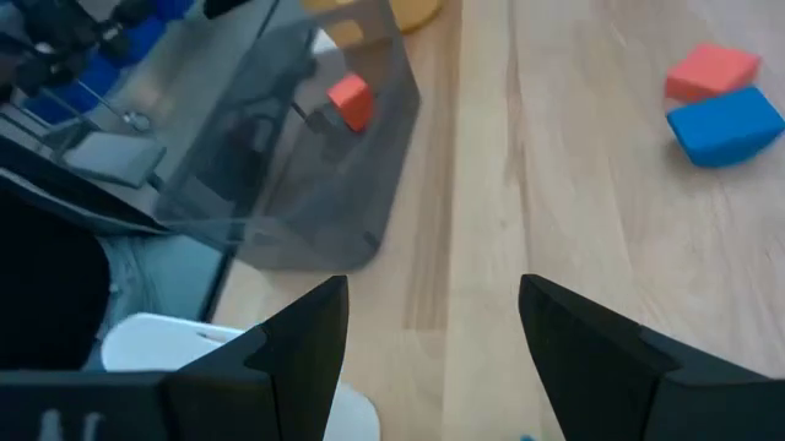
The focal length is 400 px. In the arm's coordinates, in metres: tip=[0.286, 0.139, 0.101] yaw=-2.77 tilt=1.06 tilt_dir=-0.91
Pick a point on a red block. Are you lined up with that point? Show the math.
Red block: at (350, 101)
Where the gripper would land if lowered straight down: (520, 383)
Offset right in the image ≈ -0.085 m
Offset up in the image ≈ 0.215 m
Image right, in the arm's axes = (cos(yaw), sin(yaw)) = (cos(-2.77), sin(-2.77)) = (-0.932, -0.363)
Image up, in the arm's axes = (-sin(yaw), cos(yaw)) = (0.363, -0.932)
Move = offset right × image right + offset up × image up = -0.085 × (-0.932, -0.363) + 0.215 × (0.363, -0.932) = (0.157, -0.170) m
Target = tip + move = (0.286, 0.139) + (0.157, -0.170) = (0.443, -0.031) m
Distance to move = √(0.157² + (-0.170)²) = 0.231 m
Lined up (within 0.02 m)? 0.231 ≥ 0.02, so no
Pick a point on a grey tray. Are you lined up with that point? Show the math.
Grey tray: at (296, 161)
Where the gripper would land if lowered straight down: (520, 383)
Offset right in the image ≈ -0.159 m
Offset up in the image ≈ 0.208 m
Image right, in the arm's axes = (cos(yaw), sin(yaw)) = (cos(-2.77), sin(-2.77)) = (-0.932, -0.363)
Image up, in the arm's axes = (-sin(yaw), cos(yaw)) = (0.363, -0.932)
Move = offset right × image right + offset up × image up = -0.159 × (-0.932, -0.363) + 0.208 × (0.363, -0.932) = (0.224, -0.136) m
Target = tip + move = (0.286, 0.139) + (0.224, -0.136) = (0.510, 0.003) m
Distance to move = √(0.224² + (-0.136)²) = 0.262 m
Lined up (within 0.02 m)? 0.262 ≥ 0.02, so no
